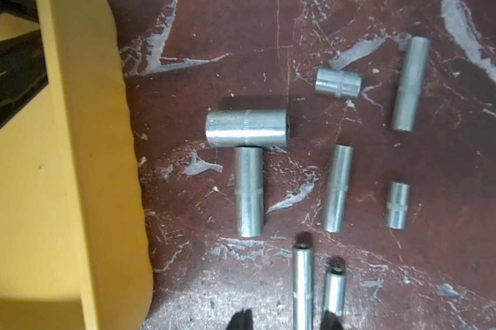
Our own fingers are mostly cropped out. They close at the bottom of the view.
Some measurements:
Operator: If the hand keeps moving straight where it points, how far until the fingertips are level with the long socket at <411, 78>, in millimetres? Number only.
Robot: 99
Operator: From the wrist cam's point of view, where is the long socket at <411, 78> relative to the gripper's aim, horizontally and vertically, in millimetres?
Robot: right: 68; up: 52
